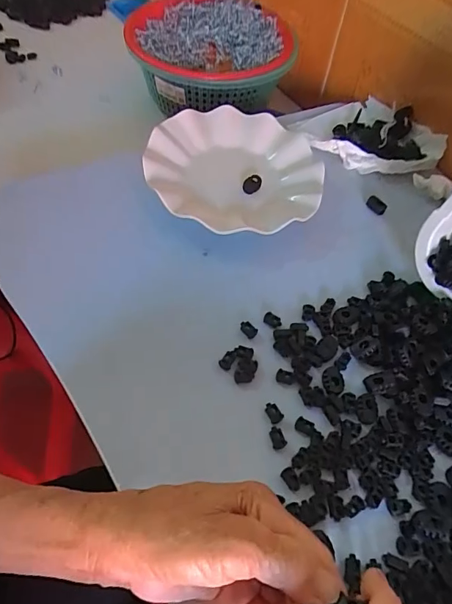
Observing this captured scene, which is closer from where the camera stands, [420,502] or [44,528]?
[44,528]

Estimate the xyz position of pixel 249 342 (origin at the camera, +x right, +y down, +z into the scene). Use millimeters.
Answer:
(20, 33, 358)

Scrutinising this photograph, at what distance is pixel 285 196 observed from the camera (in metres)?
0.45

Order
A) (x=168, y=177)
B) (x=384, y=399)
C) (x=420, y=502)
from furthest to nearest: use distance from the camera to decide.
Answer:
(x=168, y=177) > (x=384, y=399) > (x=420, y=502)

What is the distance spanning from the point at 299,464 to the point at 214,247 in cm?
20.2

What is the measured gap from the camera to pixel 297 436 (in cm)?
31.6

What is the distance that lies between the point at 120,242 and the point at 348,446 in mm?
301

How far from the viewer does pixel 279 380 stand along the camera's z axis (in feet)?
1.11

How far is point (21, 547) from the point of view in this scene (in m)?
0.23

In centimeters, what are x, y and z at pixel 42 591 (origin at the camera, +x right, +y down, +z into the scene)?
(-17.2, 27.0, 40.4)

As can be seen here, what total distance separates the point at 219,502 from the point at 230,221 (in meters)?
0.28

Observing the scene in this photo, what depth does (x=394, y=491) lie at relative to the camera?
0.30 m

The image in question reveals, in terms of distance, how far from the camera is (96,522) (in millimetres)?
215

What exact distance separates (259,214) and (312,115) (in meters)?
0.19

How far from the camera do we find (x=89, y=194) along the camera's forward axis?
0.45m

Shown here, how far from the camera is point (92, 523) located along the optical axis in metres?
0.22

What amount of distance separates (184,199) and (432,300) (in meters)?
0.25

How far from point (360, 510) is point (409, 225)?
30.4cm

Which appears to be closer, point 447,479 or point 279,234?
point 447,479

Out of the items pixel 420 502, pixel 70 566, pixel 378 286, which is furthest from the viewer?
pixel 378 286

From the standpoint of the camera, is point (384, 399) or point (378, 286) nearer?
point (384, 399)

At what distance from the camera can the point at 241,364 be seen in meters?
0.34

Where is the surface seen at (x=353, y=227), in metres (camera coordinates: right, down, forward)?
(0.131, -0.076, 0.443)
